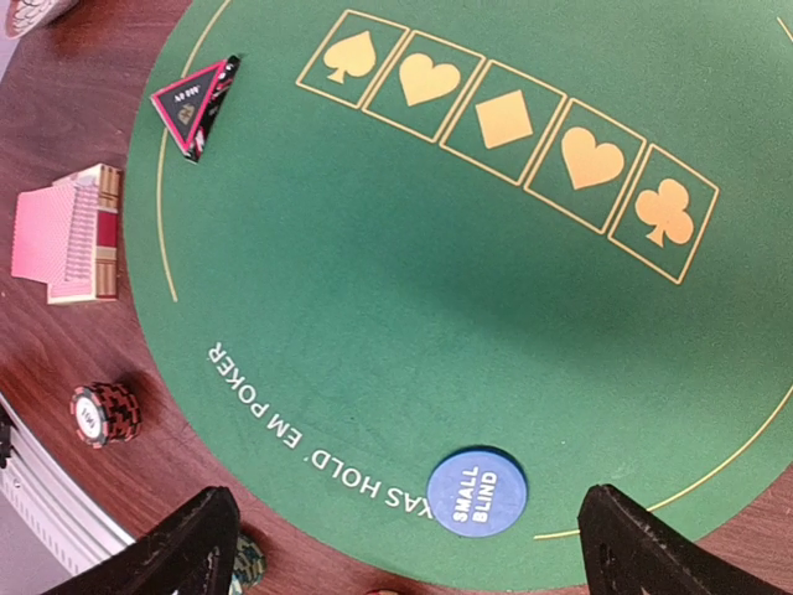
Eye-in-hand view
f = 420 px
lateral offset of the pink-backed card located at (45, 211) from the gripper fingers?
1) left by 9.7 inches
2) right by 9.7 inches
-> 1) left by 9.7 inches
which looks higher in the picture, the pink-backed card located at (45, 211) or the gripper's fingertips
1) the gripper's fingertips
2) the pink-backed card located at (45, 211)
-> 2) the pink-backed card located at (45, 211)
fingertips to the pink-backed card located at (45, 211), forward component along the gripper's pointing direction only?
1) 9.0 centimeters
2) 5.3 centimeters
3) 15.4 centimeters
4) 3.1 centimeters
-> 3) 15.4 centimeters
